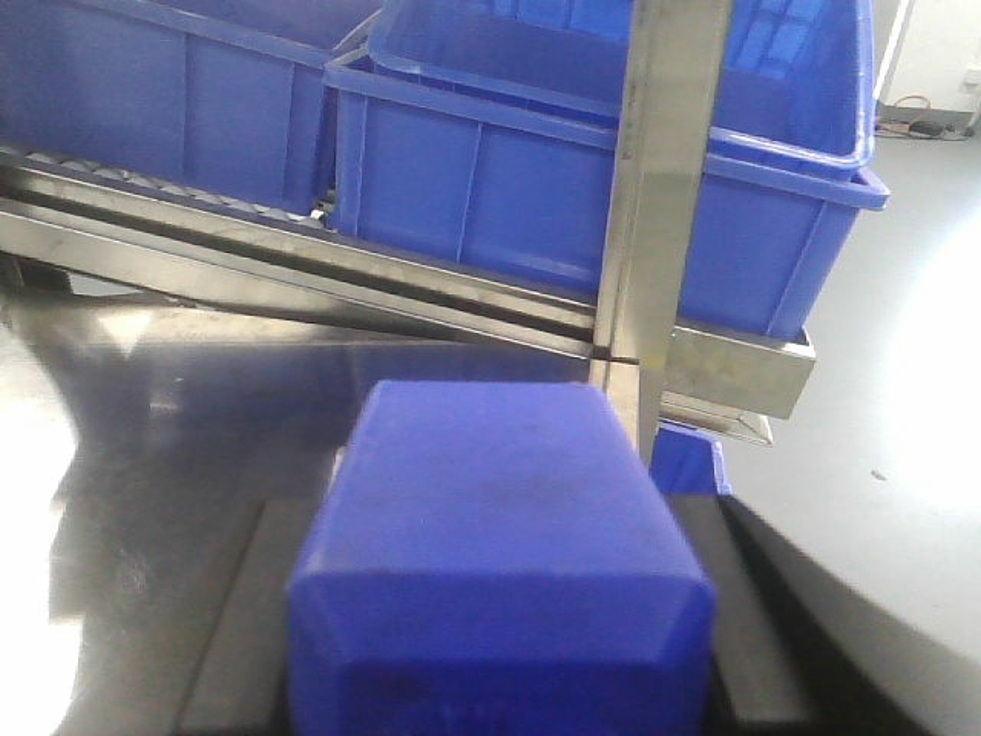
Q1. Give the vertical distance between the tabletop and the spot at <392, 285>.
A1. 2.3 cm

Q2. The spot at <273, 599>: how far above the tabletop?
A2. 25.6 cm

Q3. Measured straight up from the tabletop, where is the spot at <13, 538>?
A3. 0.0 cm

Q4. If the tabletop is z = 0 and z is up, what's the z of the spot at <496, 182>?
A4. 12.0 cm

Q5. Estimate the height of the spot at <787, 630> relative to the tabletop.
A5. 25.9 cm

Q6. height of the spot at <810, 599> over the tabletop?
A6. 26.2 cm

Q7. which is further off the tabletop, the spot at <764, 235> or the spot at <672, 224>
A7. The spot at <672, 224>

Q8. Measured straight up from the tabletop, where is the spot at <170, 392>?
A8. 0.0 cm

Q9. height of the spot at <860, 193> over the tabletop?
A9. 14.4 cm

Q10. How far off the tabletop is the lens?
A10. 32.6 cm

